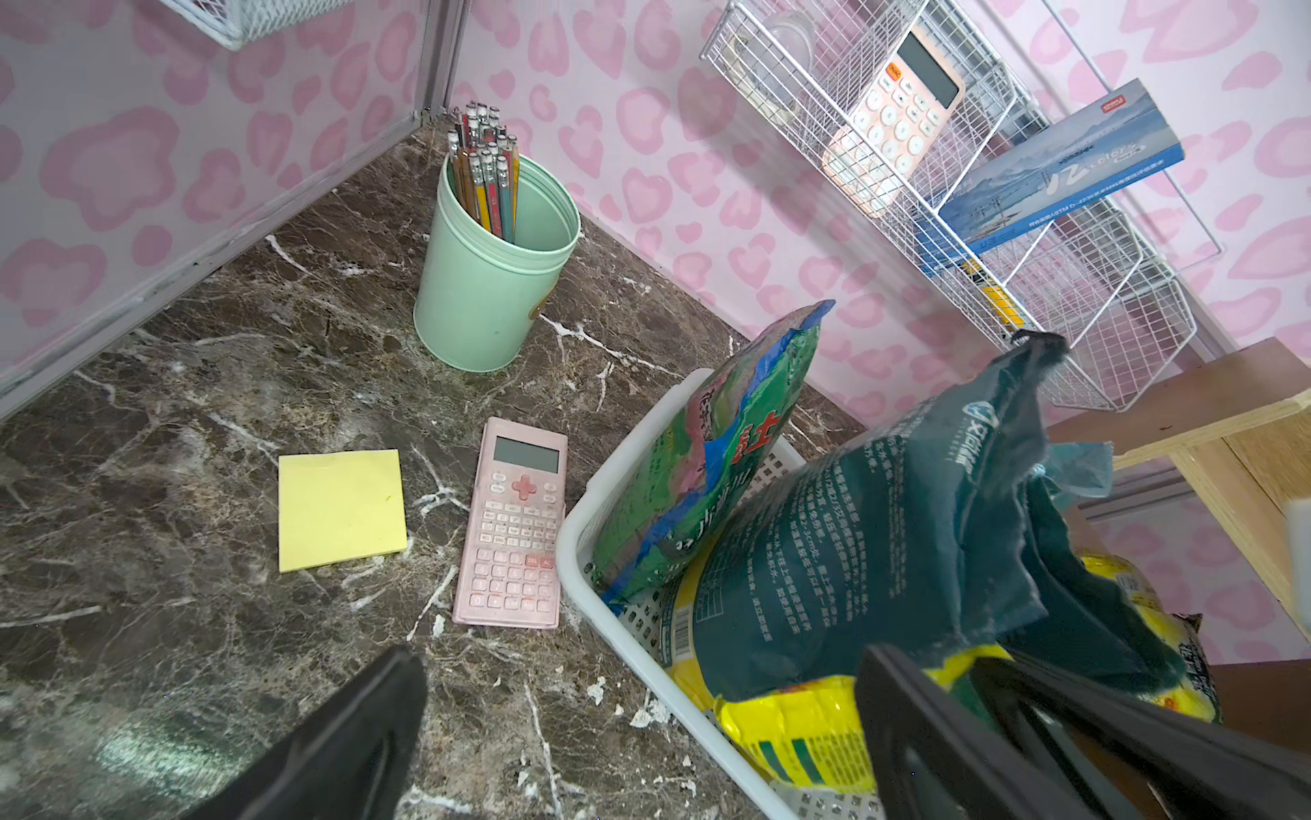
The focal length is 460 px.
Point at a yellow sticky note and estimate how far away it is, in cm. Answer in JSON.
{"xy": [339, 490], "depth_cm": 33.5}
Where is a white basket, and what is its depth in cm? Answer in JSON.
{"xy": [594, 502], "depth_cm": 32.8}
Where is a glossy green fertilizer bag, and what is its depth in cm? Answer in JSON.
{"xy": [689, 482], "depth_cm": 28.2}
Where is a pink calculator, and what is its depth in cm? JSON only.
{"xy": [507, 593], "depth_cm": 35.5}
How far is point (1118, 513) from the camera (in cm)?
76.7
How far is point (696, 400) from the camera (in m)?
0.316
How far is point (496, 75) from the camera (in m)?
0.565
